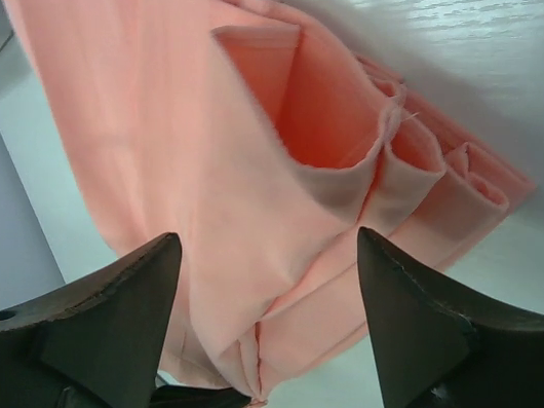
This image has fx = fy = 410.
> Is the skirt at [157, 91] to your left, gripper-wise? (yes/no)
Yes
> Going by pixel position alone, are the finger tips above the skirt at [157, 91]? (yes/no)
No
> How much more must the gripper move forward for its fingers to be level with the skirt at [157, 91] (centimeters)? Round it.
11 centimetres
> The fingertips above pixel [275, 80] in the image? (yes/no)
No
